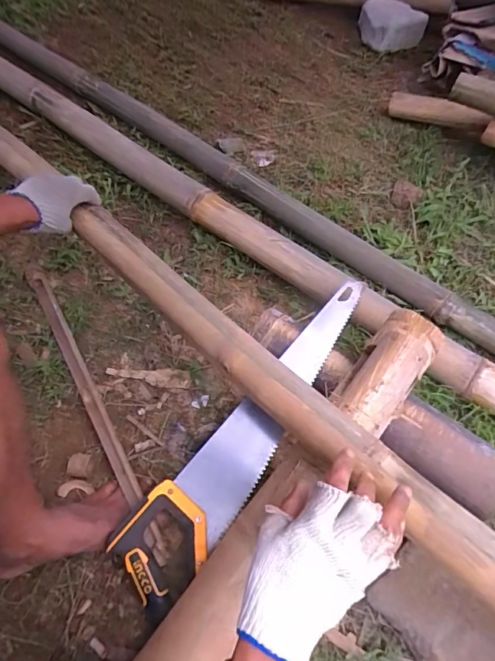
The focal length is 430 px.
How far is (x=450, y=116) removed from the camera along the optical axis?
110.4 centimetres

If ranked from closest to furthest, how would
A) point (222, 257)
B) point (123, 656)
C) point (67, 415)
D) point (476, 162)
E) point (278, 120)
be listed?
point (123, 656)
point (67, 415)
point (222, 257)
point (476, 162)
point (278, 120)

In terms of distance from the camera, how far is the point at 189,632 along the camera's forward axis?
499 mm

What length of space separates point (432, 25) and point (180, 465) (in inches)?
56.71

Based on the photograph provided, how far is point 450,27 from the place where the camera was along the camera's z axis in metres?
1.157

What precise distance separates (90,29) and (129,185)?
87.4cm

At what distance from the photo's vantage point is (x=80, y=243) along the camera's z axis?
96.7 centimetres

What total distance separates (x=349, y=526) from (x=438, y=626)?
0.263 metres

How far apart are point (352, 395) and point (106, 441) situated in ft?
1.359

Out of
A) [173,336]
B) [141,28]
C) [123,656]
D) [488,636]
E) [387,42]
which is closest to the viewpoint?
[488,636]

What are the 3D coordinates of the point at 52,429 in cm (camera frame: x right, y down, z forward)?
(-33.8, 17.2, 74.9)

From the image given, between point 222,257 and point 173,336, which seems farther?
point 222,257

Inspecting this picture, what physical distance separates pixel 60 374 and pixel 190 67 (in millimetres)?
1058

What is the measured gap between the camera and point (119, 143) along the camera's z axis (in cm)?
103.7

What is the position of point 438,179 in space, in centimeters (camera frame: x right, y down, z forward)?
(46.8, -37.0, 105.8)

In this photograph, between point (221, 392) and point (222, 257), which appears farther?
point (222, 257)

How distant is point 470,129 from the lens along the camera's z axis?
3.488 ft

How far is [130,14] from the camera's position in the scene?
1.521 meters

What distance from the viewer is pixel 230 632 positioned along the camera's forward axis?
493 mm

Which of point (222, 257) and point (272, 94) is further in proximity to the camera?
point (272, 94)

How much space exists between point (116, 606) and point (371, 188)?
0.972m

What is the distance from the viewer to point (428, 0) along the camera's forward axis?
1.422 metres

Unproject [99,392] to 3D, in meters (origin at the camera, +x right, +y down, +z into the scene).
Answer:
(-0.267, 0.111, 0.778)
